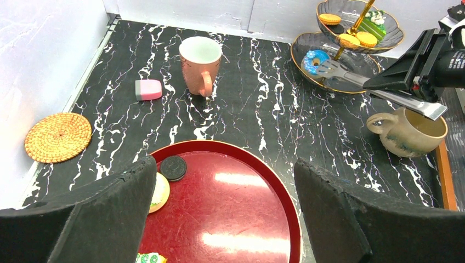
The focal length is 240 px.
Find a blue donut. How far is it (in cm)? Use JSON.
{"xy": [315, 59], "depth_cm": 56.3}
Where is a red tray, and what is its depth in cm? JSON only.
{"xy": [219, 143], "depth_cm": 43.4}
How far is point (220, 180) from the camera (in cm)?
41.8
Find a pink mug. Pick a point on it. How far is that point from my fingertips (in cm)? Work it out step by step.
Where the fingertips would meet: at (224, 162), depth ≈ 14.9 cm
Pink mug: at (200, 66), depth ≈ 44.0 cm
Forward = object depth - fingertip depth = 44.0 - 14.9 = 29.1 cm
Right of the fingertips ≈ -4.9 cm
Down from the fingertips ≈ -14.4 cm
Total distance = √(forward² + right² + down²) = √(29.1² + (-4.9)² + (-14.4)²) = 32.8 cm
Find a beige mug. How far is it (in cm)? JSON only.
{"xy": [412, 135], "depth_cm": 43.9}
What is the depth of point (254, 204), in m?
0.402
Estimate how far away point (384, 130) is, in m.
0.480
